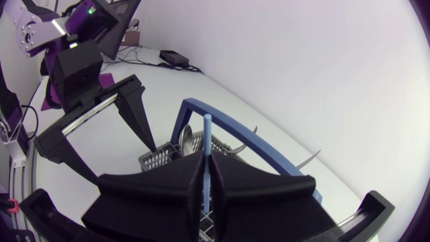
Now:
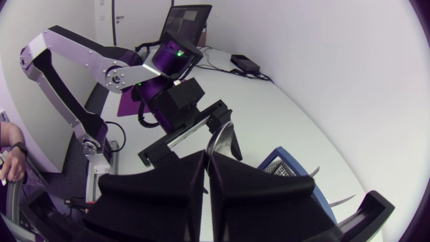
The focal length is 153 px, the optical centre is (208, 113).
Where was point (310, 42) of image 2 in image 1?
[239, 27]
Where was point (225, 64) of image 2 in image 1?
[153, 59]
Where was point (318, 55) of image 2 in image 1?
[248, 38]
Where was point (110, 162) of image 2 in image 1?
[26, 153]
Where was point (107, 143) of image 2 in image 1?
[22, 130]
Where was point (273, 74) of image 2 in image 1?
[202, 66]
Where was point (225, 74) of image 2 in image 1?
[152, 67]
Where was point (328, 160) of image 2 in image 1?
[272, 140]
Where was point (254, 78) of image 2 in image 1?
[182, 70]
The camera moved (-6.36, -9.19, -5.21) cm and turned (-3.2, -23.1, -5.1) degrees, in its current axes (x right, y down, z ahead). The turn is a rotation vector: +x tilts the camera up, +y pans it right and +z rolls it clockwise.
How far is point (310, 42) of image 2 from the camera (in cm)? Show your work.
Match in image 1: (239, 27)
Lens distortion: too large to triangulate
Depth by eye ≈ 60.9 cm
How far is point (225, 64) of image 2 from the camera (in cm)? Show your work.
Match in image 1: (153, 59)
Lens distortion: too large to triangulate
Depth by eye ≈ 108.5 cm
